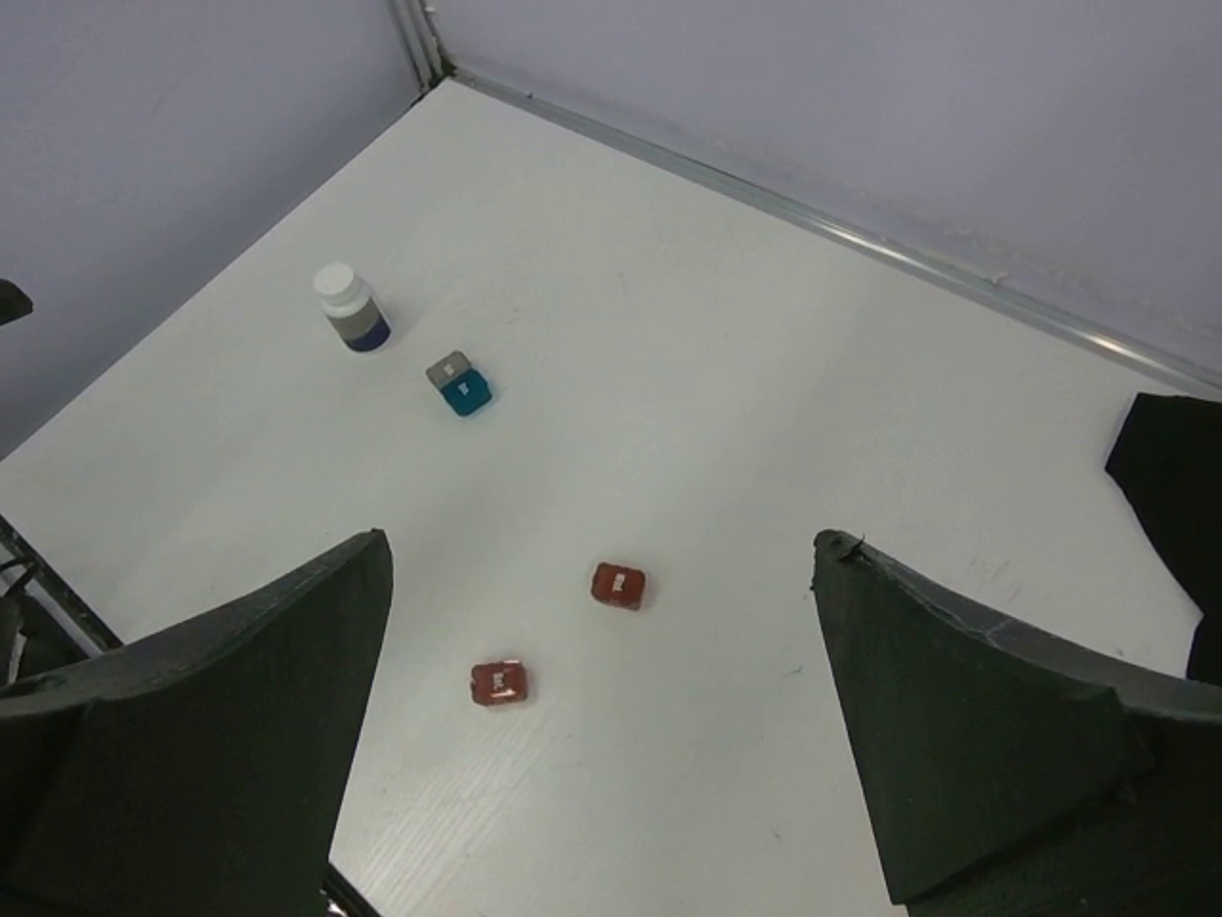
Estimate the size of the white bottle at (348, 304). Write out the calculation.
Physical size ≈ 9.0 cm
Edge pixels: (329, 265), (372, 350)
Size in the image = √((372 - 329)² + (350 - 265)²) = 95 px
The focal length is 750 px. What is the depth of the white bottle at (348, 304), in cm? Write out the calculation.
Depth = focal length · physical size / size in the image = 750 · 9.0 / 95 = 71.1 cm
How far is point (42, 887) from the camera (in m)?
0.062
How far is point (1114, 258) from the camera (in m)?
0.625
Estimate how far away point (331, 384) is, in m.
0.732
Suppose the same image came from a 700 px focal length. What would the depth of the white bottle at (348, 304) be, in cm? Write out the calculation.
Depth = focal length · physical size / size in the image = 700 · 9.0 / 95 = 66.3 cm
